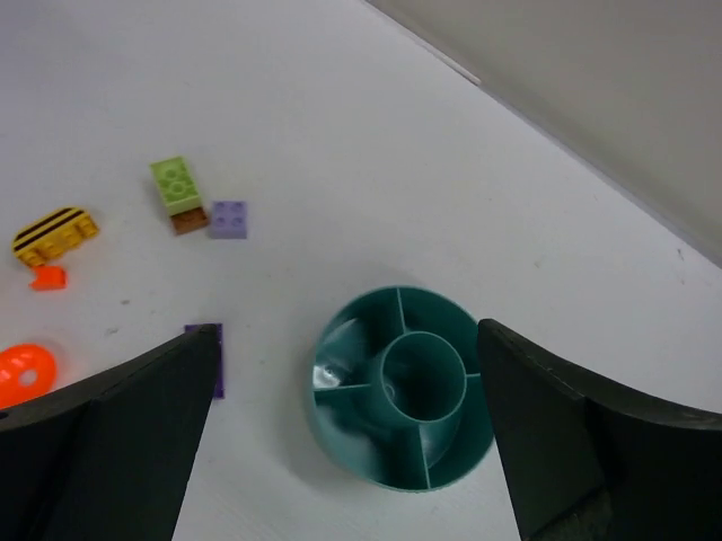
Distance of pixel (344, 526) from the lens? Use cm. approximately 36.3 cm
I'd like to know which is nearer the camera: the empty teal bowl at (398, 292) or pixel (170, 424). pixel (170, 424)
From the camera's point of view, is pixel (445, 53) or pixel (148, 311) farther away? pixel (445, 53)
What's the straight distance from the empty teal bowl at (398, 292) over to pixel (170, 424)? Use cm. approximately 24.9 cm
Using depth, how far is pixel (563, 422) from pixel (624, 162)? Use cm. approximately 62.3 cm
Distance, pixel (445, 53) to pixel (344, 526)? Use cm. approximately 58.4 cm
camera distance: pixel (584, 486) less than pixel (624, 162)? Return a boolean. true
how far is pixel (148, 311) from pixel (584, 486) in real life
Use cm. approximately 38.5 cm
